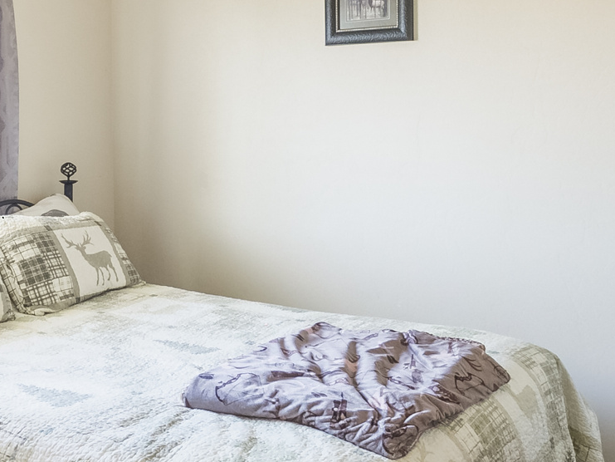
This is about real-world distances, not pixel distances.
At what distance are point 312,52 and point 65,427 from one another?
2237 mm

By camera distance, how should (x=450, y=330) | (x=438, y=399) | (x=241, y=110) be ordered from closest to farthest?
(x=438, y=399)
(x=450, y=330)
(x=241, y=110)

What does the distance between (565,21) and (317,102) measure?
3.42 feet

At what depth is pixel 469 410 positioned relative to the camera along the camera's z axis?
241 centimetres

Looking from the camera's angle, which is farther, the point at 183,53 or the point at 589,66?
the point at 183,53

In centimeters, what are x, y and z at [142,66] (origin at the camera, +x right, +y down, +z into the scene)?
(-84, -84, 433)

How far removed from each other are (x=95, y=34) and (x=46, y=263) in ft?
5.05

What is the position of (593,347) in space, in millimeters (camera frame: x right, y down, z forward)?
(991, 400, 3499)

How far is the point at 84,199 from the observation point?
4307 millimetres

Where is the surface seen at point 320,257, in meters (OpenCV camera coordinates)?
(0.04, 0.11, 3.97)

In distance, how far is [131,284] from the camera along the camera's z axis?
12.0 ft

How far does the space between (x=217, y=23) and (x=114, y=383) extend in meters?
2.17

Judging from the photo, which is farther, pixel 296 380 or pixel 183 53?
pixel 183 53

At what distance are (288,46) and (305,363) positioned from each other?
1843mm

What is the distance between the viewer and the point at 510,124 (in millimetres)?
3517

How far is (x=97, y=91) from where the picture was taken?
14.2ft

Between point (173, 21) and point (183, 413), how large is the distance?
8.13ft

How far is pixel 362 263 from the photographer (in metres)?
3.88

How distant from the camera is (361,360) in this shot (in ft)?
8.41

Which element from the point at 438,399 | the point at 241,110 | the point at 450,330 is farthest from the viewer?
the point at 241,110

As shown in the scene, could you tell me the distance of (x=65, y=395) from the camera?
234 centimetres

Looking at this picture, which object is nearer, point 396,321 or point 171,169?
point 396,321

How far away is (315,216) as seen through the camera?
396 cm
